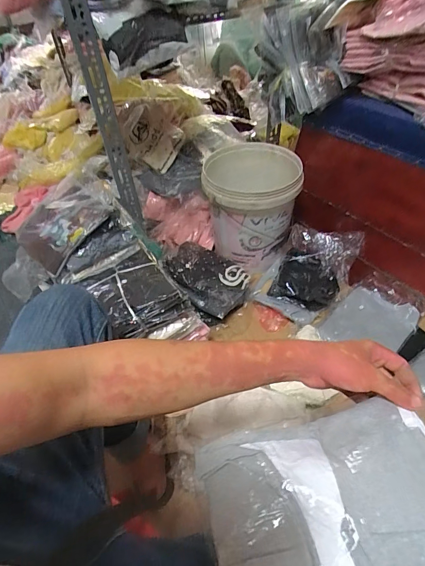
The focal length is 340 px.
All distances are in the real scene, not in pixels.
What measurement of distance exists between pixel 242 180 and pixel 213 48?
1.528 metres

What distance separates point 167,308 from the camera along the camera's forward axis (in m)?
0.762

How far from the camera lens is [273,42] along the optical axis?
0.863 metres

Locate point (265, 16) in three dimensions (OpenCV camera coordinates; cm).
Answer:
(13.5, -68.5, 87.2)

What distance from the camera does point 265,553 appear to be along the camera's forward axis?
0.320 meters

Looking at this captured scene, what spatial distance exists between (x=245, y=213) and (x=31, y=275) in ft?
1.994

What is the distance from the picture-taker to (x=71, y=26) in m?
0.831

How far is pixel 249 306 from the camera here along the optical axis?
3.587 ft

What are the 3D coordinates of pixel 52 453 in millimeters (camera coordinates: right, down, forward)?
(-198, 211, 428)

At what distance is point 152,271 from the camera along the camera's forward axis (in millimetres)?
835

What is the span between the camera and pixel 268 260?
3.826ft

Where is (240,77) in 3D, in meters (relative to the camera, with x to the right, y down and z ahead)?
(0.165, -1.219, 2.016)

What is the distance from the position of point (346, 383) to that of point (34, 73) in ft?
8.474

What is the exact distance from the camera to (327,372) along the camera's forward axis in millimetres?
395

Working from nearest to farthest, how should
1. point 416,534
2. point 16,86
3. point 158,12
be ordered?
point 416,534, point 158,12, point 16,86

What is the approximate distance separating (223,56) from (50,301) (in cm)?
226.7

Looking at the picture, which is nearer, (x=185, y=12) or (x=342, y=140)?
(x=185, y=12)

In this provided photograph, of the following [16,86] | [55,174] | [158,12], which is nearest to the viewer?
[158,12]

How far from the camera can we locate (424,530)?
305 millimetres

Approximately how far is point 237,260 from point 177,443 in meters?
0.613

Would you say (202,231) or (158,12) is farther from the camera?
(202,231)

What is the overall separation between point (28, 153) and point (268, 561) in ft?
6.206

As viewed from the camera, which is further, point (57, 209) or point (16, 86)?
point (16, 86)
